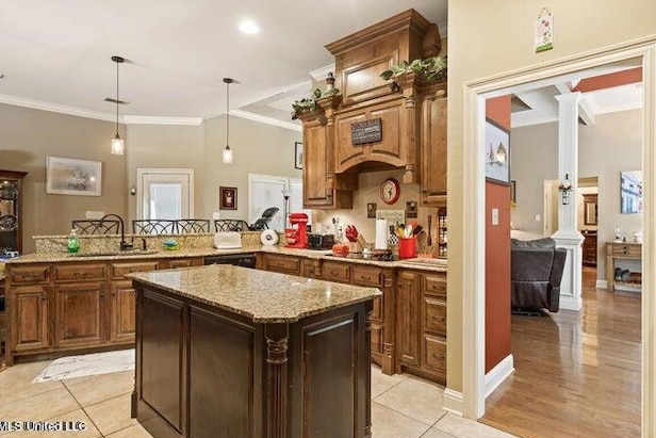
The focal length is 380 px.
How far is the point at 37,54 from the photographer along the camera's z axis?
425cm

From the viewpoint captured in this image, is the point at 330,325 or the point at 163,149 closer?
the point at 330,325

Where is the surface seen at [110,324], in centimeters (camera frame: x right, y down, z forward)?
(-207, 100, 361)

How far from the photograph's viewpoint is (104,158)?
667cm

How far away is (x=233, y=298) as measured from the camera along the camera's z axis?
1723 mm

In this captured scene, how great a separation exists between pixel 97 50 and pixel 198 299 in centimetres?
373

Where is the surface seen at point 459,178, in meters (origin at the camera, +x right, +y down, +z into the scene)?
(0.88, -0.27, 2.51)

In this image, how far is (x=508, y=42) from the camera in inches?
89.4

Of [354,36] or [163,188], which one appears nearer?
[354,36]

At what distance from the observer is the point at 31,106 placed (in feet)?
19.4

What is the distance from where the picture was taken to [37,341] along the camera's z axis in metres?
3.39

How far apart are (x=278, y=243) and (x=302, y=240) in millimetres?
602

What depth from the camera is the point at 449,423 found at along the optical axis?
7.91 ft

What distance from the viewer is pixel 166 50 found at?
4122 millimetres

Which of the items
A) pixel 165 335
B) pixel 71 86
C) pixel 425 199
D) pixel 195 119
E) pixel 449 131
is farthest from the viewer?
pixel 195 119

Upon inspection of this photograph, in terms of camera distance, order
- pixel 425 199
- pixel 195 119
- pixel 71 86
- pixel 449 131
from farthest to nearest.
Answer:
pixel 195 119, pixel 71 86, pixel 425 199, pixel 449 131

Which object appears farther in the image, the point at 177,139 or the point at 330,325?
the point at 177,139

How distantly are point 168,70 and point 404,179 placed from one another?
3.34 meters

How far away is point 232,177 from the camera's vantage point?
7.28m

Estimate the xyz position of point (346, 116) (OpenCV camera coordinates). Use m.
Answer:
(0.19, -1.03, 3.80)

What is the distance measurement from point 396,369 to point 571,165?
4241 mm

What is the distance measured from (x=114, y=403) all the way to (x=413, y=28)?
387 cm

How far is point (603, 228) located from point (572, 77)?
5.93 metres
